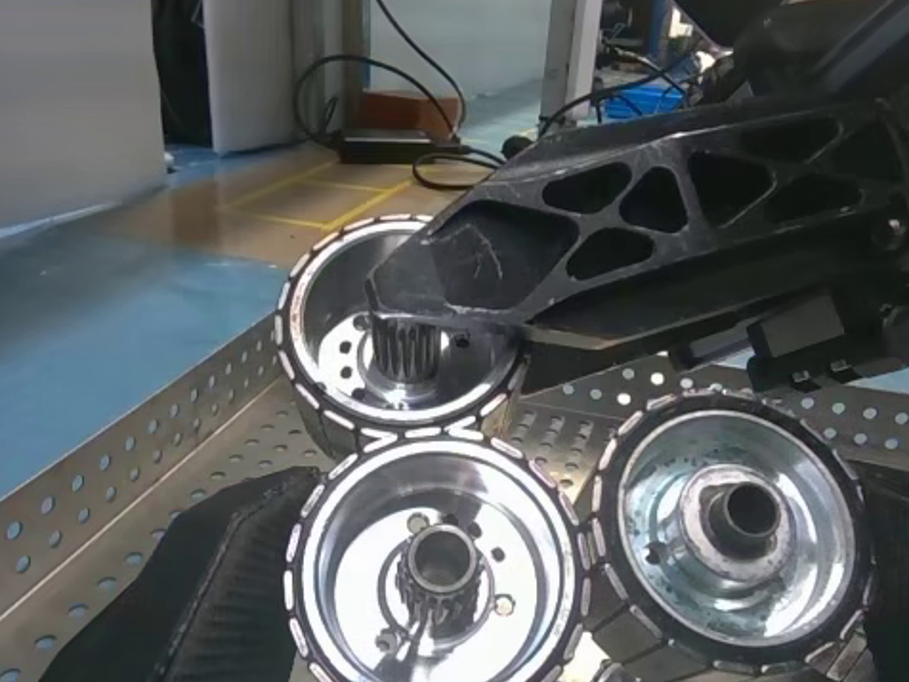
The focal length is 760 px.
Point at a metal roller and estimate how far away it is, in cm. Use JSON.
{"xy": [728, 533], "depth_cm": 8.2}
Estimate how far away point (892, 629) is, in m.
0.084
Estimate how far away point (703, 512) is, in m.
0.085
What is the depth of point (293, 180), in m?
0.773
